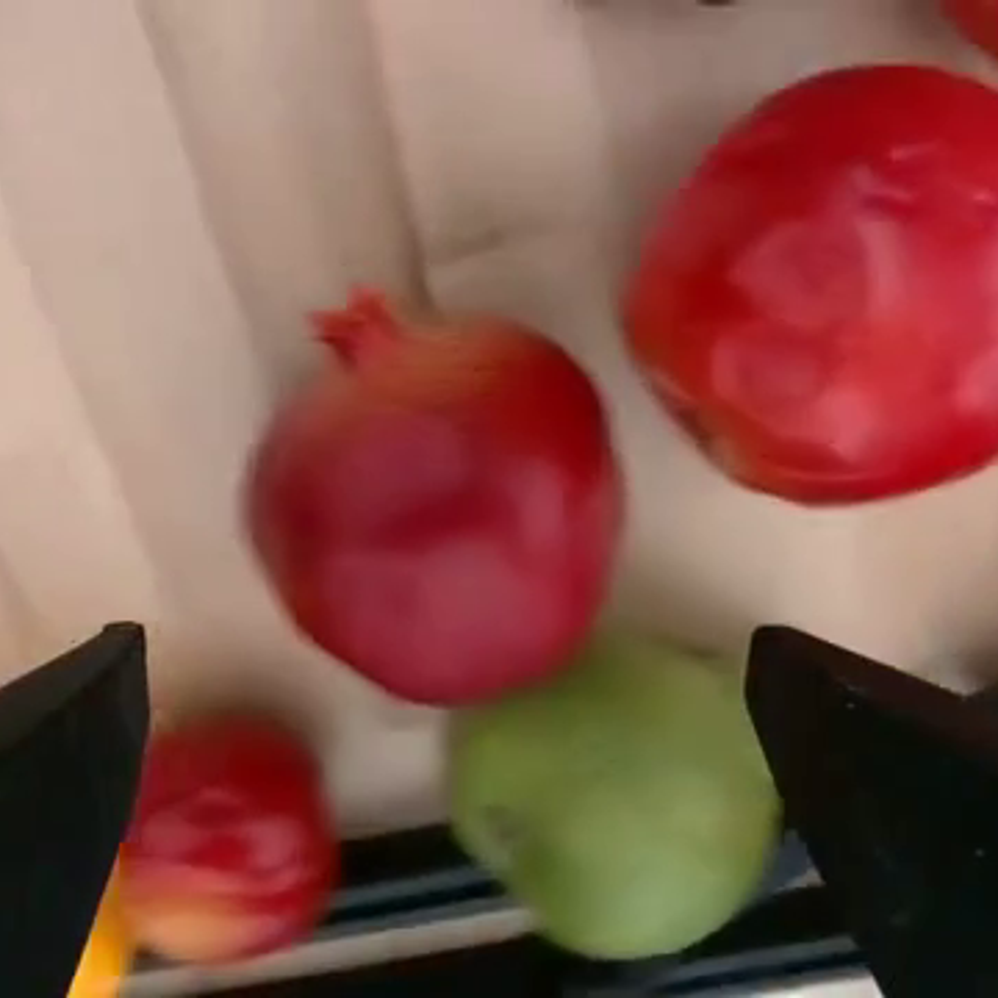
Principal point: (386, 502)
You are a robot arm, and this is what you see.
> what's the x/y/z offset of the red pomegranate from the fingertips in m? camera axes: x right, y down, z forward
(-0.001, -0.018, 0.040)
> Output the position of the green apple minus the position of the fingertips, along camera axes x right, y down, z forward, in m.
(0.038, 0.043, 0.077)
